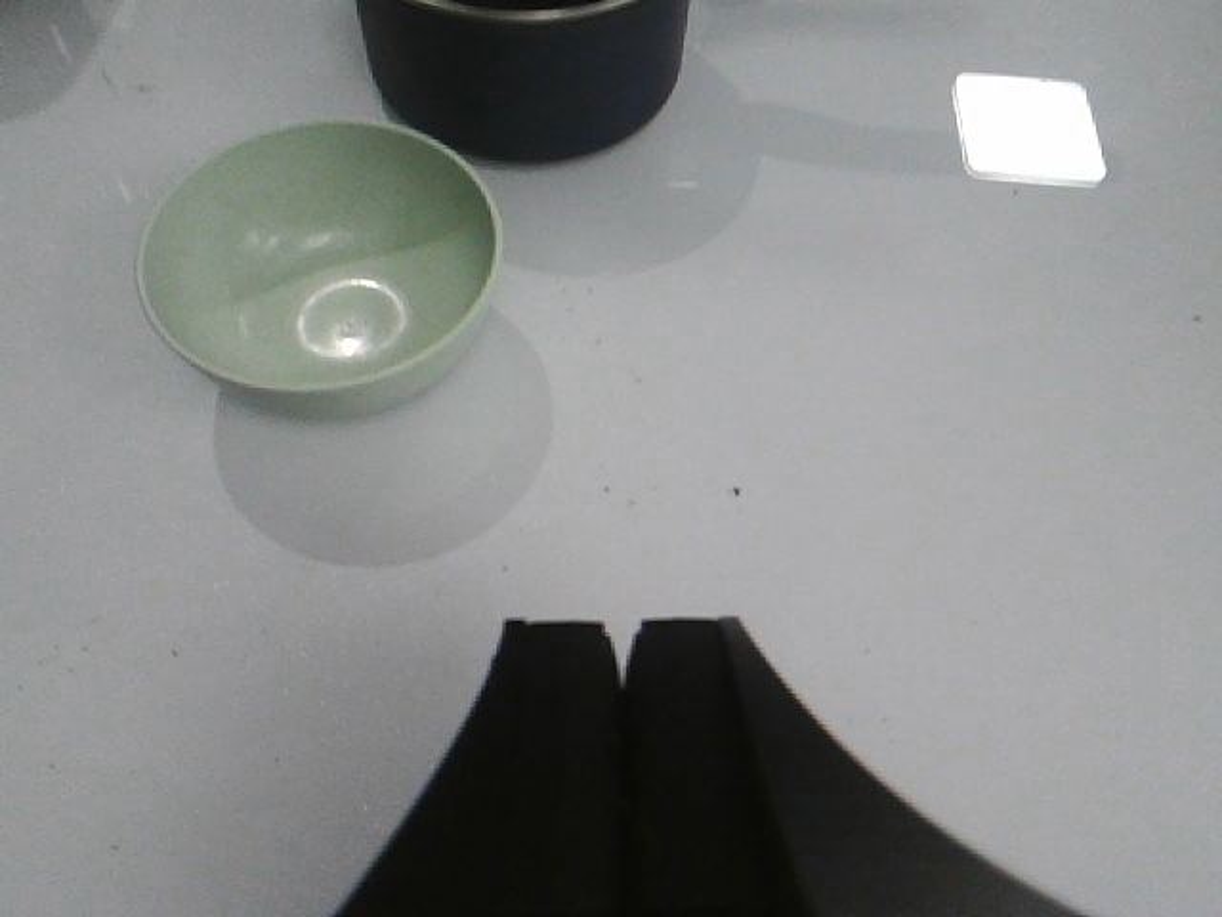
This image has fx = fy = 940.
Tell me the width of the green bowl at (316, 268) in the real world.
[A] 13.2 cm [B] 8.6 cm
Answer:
[A] 13.2 cm
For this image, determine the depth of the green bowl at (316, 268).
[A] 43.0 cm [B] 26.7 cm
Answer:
[A] 43.0 cm
